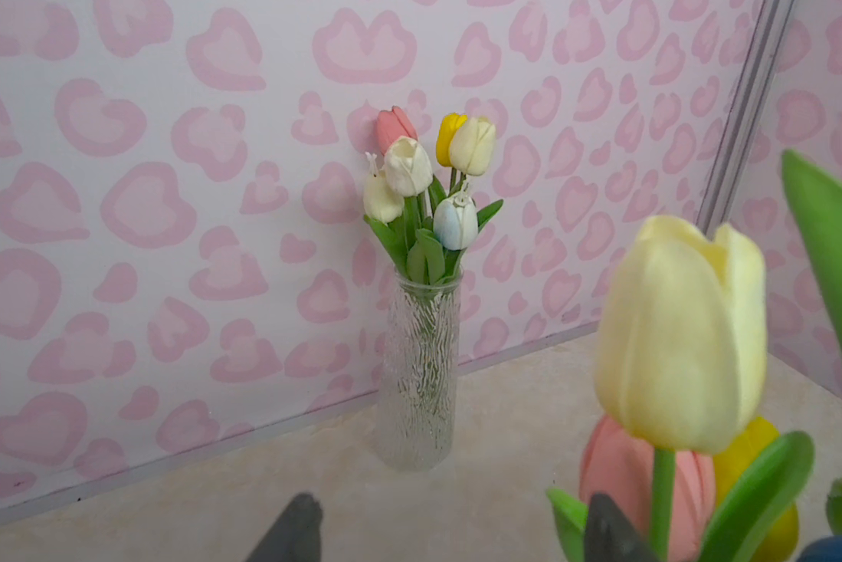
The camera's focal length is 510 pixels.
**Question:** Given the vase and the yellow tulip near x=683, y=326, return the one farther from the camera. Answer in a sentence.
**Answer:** Given the vase and the yellow tulip near x=683, y=326, the farther one from the lens is the vase.

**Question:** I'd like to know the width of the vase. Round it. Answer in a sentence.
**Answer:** The real-world width of the vase is close to 7 centimeters.

